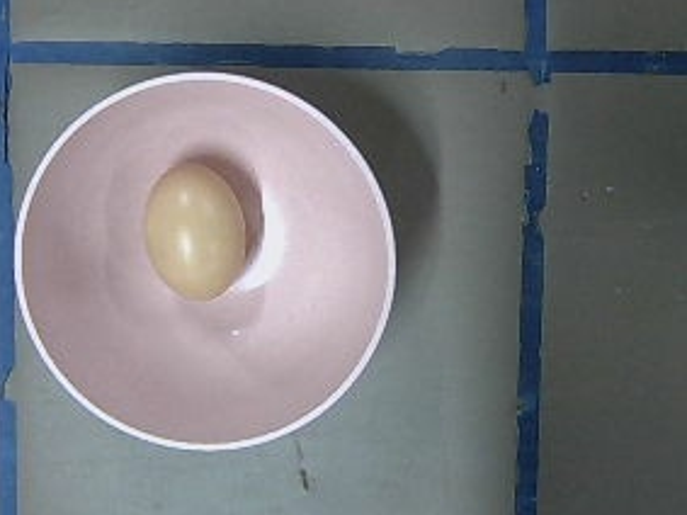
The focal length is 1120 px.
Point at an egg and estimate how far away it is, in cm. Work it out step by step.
Pixel: (197, 248)
Edge pixels: (196, 163), (196, 300)
Span in the image = 300 - 163 = 137 px
Physical span ~ 5.8 cm
Depth = focal length * physical span / span in the image = 1120 * 5.8 / 137 = 47.4 cm
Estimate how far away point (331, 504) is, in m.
0.521
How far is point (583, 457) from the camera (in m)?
0.517
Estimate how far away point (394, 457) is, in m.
0.518
